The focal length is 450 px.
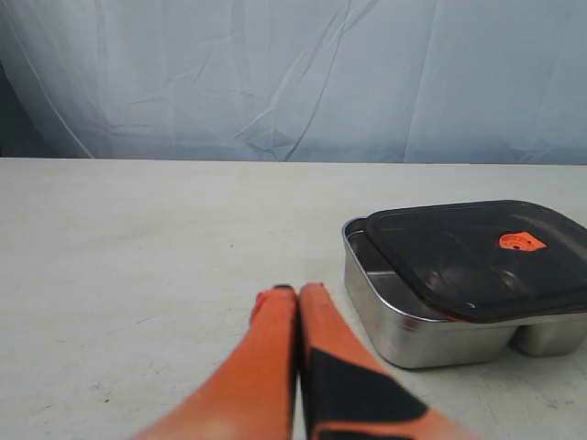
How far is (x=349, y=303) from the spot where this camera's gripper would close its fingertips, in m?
0.321

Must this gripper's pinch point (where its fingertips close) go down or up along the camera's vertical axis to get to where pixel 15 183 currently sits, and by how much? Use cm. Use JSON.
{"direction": "up", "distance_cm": 5.1}

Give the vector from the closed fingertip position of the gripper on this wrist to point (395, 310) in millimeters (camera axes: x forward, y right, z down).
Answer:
(197, 70, 46)

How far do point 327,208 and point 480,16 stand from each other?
16.00 inches

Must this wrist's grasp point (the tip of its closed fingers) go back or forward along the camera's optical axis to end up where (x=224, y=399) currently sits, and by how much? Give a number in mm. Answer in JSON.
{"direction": "back", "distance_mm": 51}

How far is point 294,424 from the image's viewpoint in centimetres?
31.0

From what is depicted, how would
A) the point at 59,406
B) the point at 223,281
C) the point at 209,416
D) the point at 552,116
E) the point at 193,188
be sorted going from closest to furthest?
the point at 209,416
the point at 59,406
the point at 223,281
the point at 193,188
the point at 552,116

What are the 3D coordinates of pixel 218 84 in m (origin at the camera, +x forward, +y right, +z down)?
(0.705, -0.115, -0.179)

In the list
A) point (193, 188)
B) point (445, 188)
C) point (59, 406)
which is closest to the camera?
point (59, 406)

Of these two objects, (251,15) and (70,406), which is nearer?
(70,406)

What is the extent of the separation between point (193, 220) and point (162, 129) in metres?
0.248

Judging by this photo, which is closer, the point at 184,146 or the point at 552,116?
the point at 184,146

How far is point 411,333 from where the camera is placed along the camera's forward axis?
32.0cm

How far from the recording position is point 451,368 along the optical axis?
364 mm

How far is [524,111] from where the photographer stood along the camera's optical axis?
0.820m

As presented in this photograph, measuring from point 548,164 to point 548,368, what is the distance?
2.057ft

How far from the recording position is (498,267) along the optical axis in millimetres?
353

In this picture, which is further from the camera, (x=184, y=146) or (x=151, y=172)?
(x=184, y=146)

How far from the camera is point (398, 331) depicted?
32.3 centimetres

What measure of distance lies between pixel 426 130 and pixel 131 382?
650 millimetres

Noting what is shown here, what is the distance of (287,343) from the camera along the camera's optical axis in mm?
87

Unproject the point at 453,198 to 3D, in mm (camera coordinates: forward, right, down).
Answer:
(664, 236, -1)

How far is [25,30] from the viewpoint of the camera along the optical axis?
63.6cm

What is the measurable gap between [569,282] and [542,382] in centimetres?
9.0

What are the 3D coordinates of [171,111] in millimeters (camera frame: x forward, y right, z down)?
(710, -191, -138)

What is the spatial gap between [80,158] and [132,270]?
0.378 m

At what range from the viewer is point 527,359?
0.381 metres
